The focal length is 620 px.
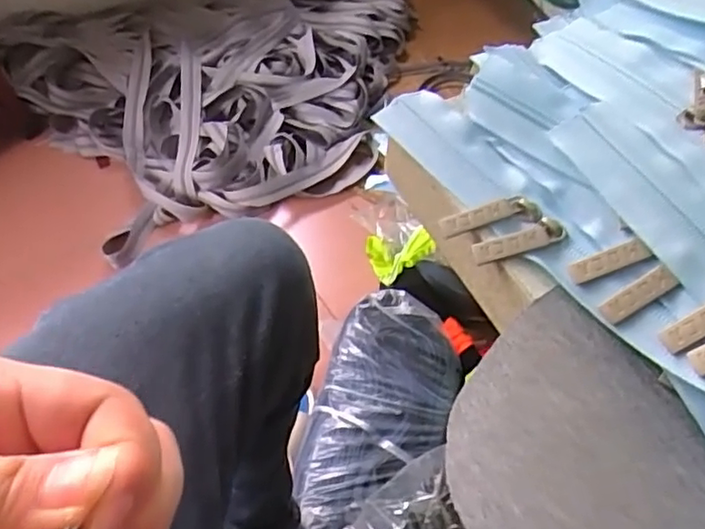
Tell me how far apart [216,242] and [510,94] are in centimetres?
26.4

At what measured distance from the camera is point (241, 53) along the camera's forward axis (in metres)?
1.279

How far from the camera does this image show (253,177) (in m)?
1.175

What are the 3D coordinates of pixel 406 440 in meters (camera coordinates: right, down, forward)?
(0.077, 0.251, 0.881)

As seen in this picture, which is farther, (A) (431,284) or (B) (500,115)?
(A) (431,284)

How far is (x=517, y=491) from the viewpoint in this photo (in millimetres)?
229

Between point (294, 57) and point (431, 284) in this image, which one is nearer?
point (431, 284)

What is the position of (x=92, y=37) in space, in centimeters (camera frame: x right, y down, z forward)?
(-53.3, -46.4, 126.4)

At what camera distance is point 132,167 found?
1171 millimetres

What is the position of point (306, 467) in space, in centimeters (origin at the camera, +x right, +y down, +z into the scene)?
(-6.3, 28.0, 85.0)

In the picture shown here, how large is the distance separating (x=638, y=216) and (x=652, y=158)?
2.6cm

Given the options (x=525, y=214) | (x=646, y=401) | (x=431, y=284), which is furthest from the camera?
(x=431, y=284)

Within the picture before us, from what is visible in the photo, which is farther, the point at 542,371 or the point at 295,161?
the point at 295,161

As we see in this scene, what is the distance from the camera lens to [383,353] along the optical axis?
949 mm

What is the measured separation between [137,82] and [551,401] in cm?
122.5

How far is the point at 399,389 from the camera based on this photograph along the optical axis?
945 millimetres

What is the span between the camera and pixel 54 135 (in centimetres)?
123.4

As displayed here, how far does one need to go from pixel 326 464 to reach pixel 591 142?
0.685 m

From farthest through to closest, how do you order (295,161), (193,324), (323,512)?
1. (295,161)
2. (323,512)
3. (193,324)

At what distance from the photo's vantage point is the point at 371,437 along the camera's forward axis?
879 mm

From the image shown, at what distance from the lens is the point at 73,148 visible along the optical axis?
123.2 centimetres

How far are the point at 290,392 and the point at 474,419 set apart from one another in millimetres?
301

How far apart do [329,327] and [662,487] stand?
0.809m
